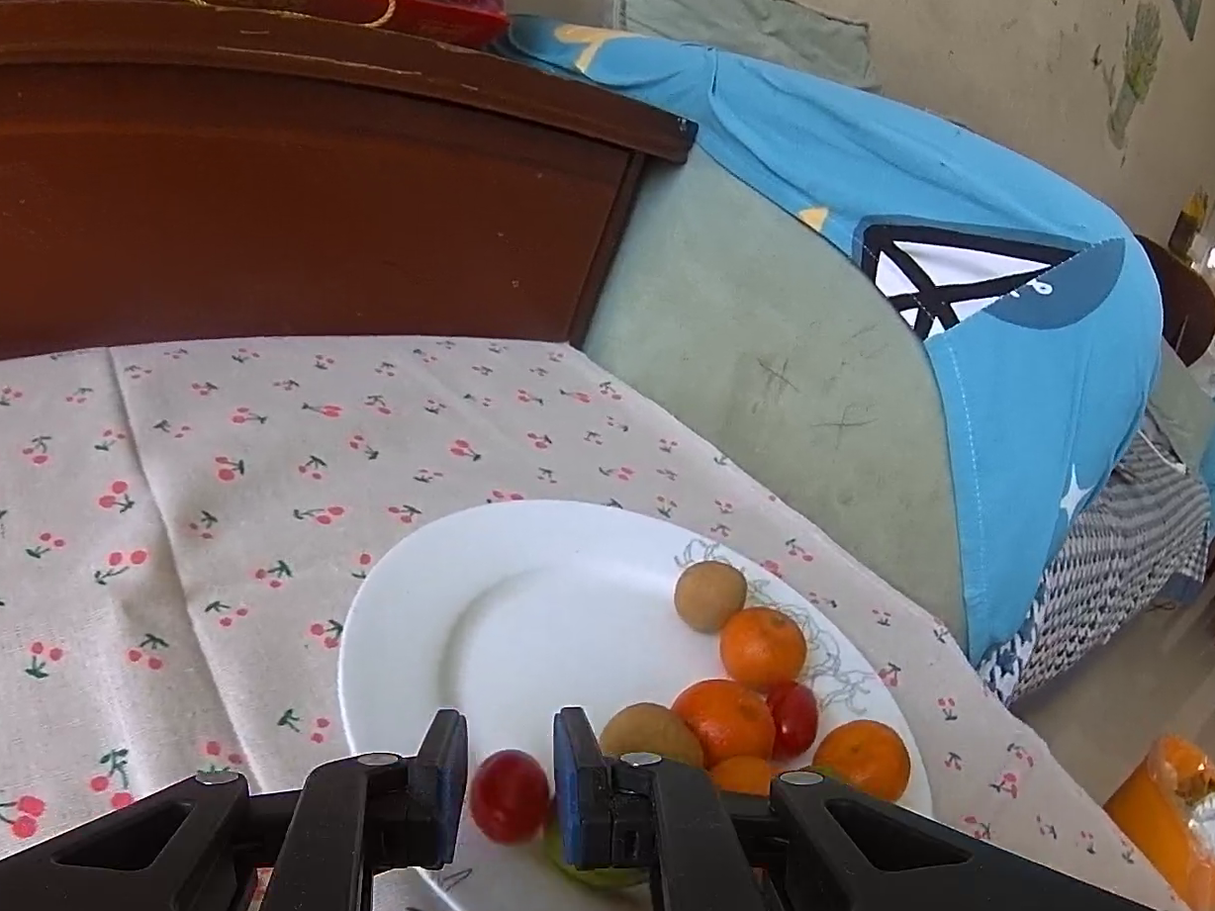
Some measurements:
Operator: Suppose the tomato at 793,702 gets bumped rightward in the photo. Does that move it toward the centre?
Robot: No
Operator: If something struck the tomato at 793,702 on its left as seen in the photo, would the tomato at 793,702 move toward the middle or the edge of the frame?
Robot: The edge
